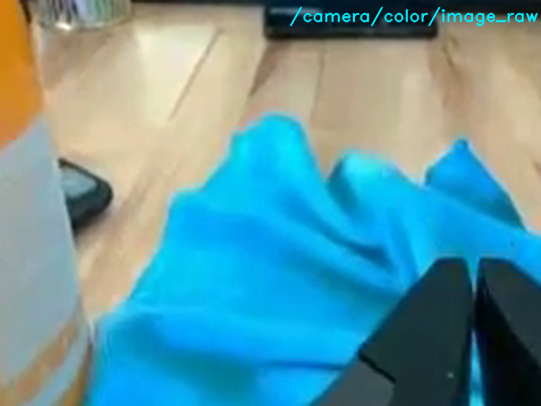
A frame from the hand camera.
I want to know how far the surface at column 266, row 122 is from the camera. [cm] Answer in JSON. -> {"result_cm": 44.1}
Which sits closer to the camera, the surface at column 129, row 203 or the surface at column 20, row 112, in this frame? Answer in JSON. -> {"result": "surface at column 20, row 112"}
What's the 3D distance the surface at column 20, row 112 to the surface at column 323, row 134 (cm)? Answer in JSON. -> {"result_cm": 26.9}
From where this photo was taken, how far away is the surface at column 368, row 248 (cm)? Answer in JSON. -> {"result_cm": 35.9}
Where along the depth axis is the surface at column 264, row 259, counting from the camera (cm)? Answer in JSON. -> {"result_cm": 35.7}
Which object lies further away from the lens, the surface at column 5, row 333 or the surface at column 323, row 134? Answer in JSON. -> {"result": "surface at column 323, row 134"}
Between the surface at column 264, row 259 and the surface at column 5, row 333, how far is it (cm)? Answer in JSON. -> {"result_cm": 12.7}
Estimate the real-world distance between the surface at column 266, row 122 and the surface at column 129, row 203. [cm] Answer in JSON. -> {"result_cm": 8.7}
